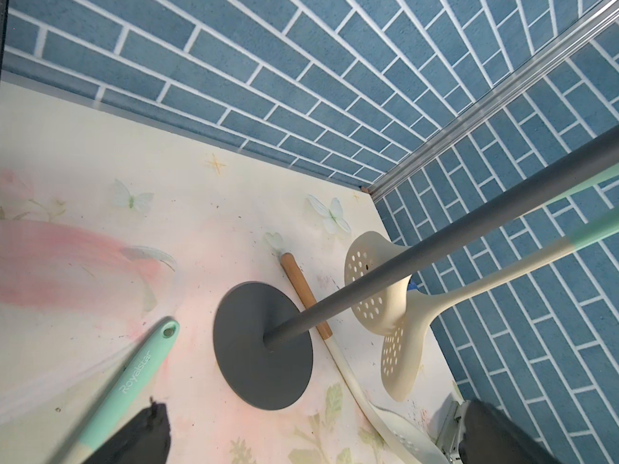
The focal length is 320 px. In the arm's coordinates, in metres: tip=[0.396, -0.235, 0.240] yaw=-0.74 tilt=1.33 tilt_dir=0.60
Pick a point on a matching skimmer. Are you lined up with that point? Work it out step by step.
Matching skimmer: pixel (389, 306)
Spot straight below the gripper: below the picture
Error right in the picture: about 0.156 m
Error up in the picture: about 0.129 m
Picture right, in the arm's axes = (cos(yaw), sin(yaw)) = (cos(-0.74), sin(-0.74)) = (0.738, -0.674)
Picture up, in the arm's axes = (-sin(yaw), cos(yaw)) = (0.674, 0.738)
Move = error right * picture right + error up * picture up = 0.156 * (0.738, -0.674) + 0.129 * (0.674, 0.738) = (0.202, -0.010) m
New position = tip + move = (0.396, -0.235) + (0.202, -0.010) = (0.598, -0.245) m
Distance to move = sqrt(0.202^2 + (-0.010)^2) = 0.202 m
Lined up (within 0.02 m)? 0.202 >= 0.02, so no
